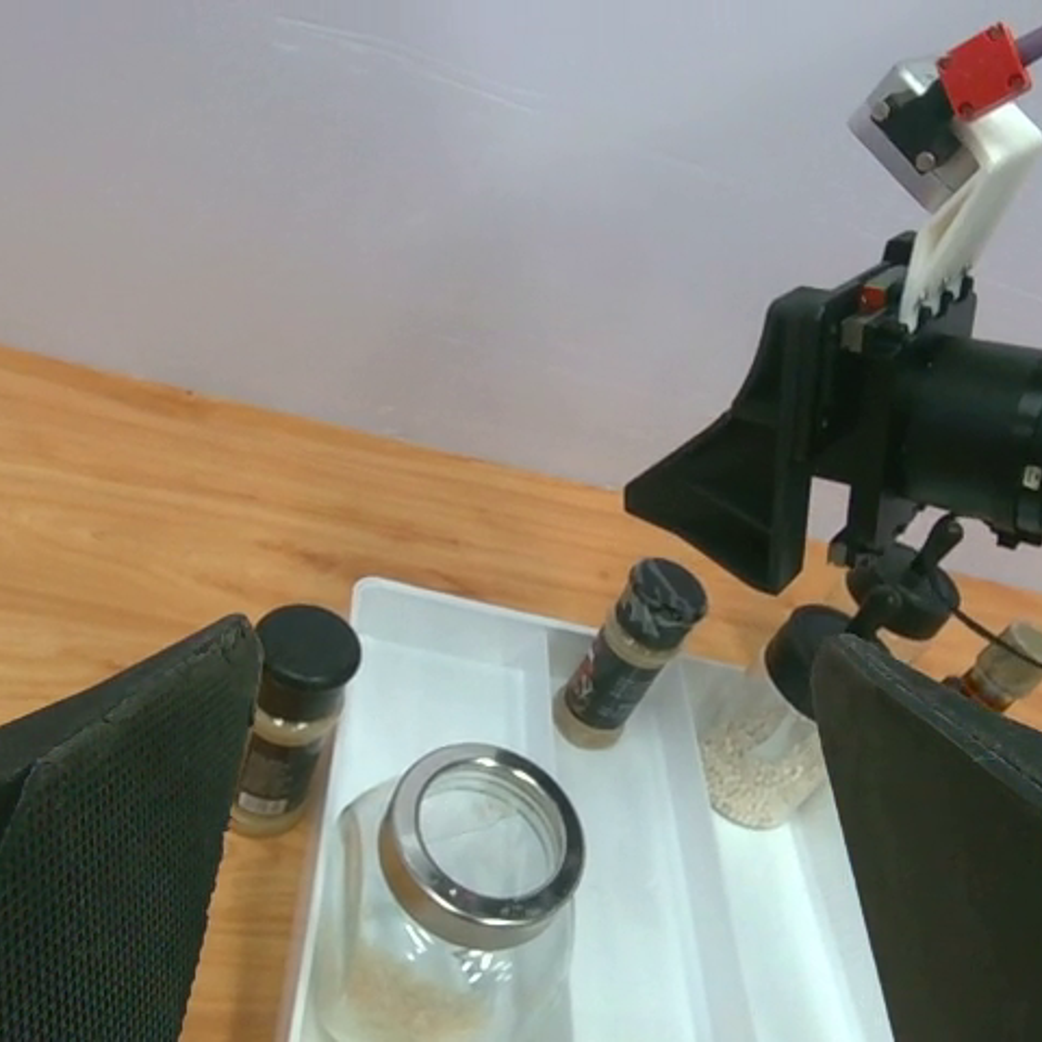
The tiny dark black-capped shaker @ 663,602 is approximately 35 mm in width.
